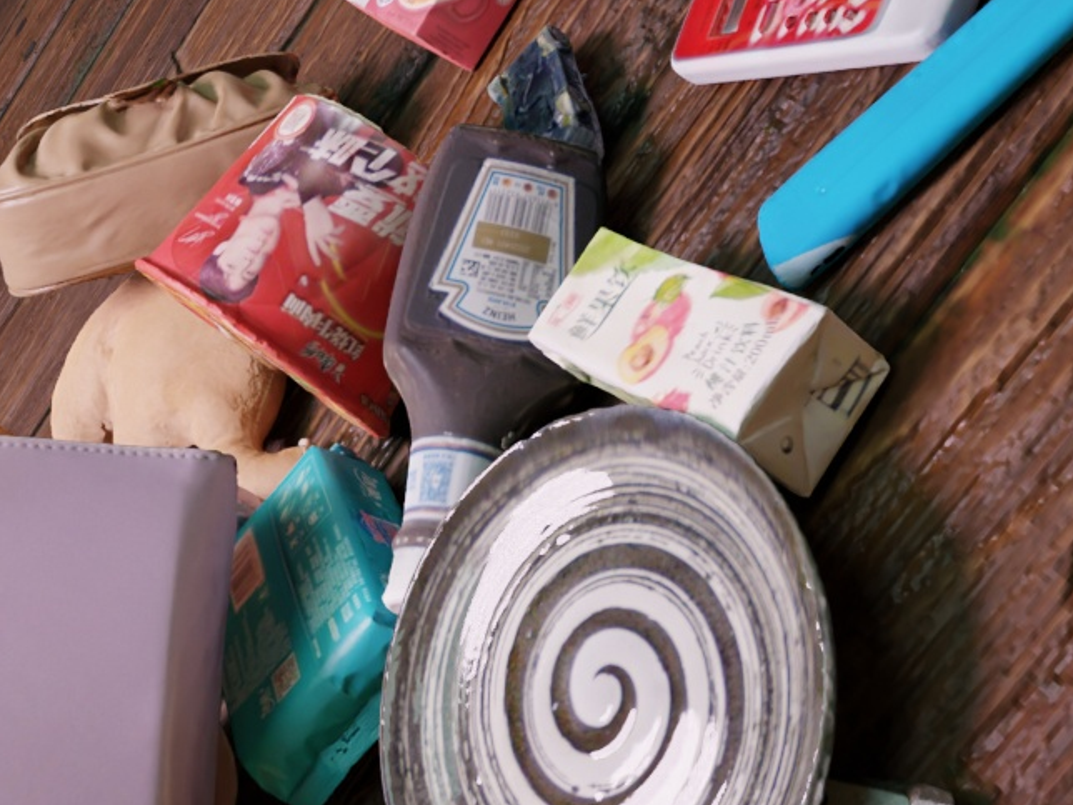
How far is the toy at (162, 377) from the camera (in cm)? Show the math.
Opposite edges: (62, 363), (306, 446)
Actual span ≈ 13.7 cm
Span in the image = √((306 - 62)² + (446 - 363)²) = 258 px
Focal length ≈ 1530 px
Depth = focal length · actual span / span in the image = 1530 · 13.7 / 258 = 81.2 cm
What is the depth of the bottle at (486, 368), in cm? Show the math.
Opposite edges: (481, 127), (397, 612)
Actual span ≈ 19.0 cm
Span in the image = √((481 - 397)² + (612 - 127)²) = 492 px
Depth = focal length · actual span / span in the image = 1530 · 19.0 / 492 = 59.1 cm
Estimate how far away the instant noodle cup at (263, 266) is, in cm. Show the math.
Opposite edges: (139, 259), (389, 435)
Actual span ≈ 13.8 cm
Span in the image = √((389 - 139)² + (435 - 259)²) = 306 px
Depth = focal length · actual span / span in the image = 1530 · 13.8 / 306 = 69.0 cm
